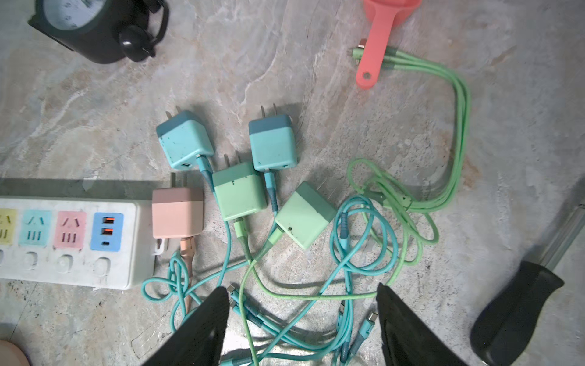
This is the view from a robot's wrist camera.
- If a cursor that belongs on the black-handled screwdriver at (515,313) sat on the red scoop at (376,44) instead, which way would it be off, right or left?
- Left.
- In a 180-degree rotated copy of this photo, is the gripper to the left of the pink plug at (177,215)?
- Yes.
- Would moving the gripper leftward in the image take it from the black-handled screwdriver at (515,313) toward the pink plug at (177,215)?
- Yes.
